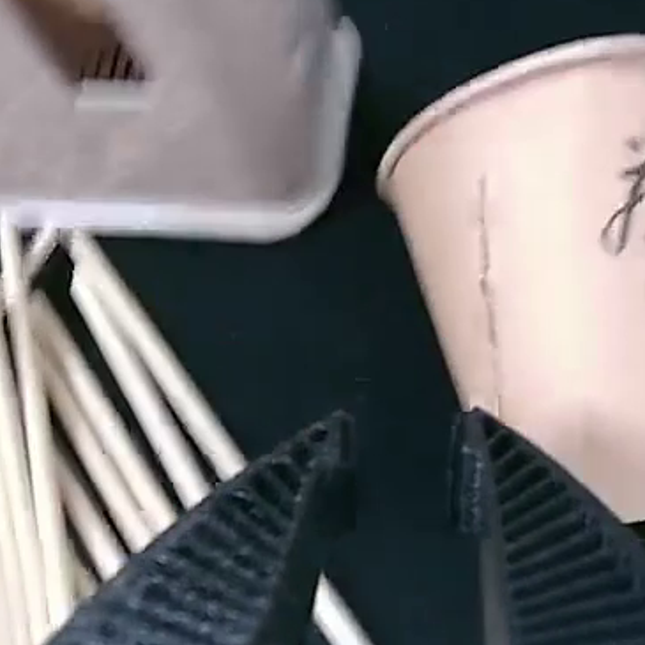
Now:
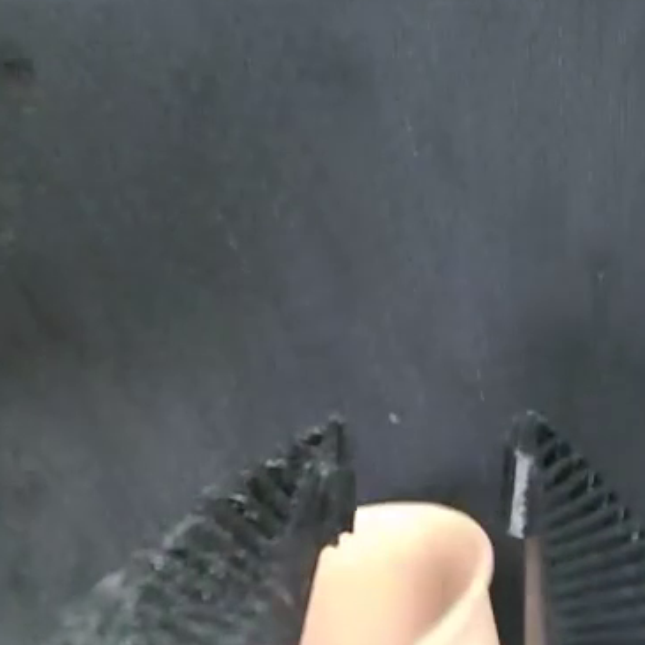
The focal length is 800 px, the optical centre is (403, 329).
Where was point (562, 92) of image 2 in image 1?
out of view
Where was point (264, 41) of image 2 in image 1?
out of view
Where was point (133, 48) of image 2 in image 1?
out of view
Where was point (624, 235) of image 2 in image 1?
out of view
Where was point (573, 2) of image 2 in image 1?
out of view
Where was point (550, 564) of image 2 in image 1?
on the gripper
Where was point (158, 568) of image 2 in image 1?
on the gripper
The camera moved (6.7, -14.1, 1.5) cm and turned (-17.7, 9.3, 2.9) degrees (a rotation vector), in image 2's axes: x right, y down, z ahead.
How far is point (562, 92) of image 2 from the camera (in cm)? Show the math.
In image 1: out of view, so can't triangulate
Estimated depth: about 17.8 cm
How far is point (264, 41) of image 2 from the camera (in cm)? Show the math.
In image 1: out of view, so can't triangulate
Estimated depth: about 17.6 cm
